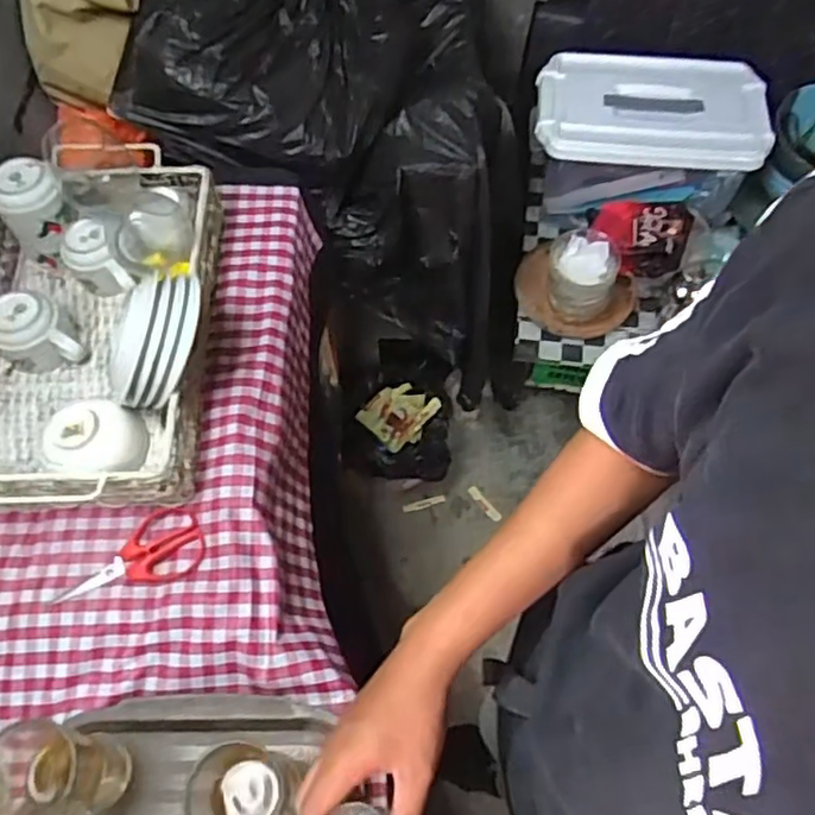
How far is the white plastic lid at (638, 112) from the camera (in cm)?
125.1
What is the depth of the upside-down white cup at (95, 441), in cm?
76.7
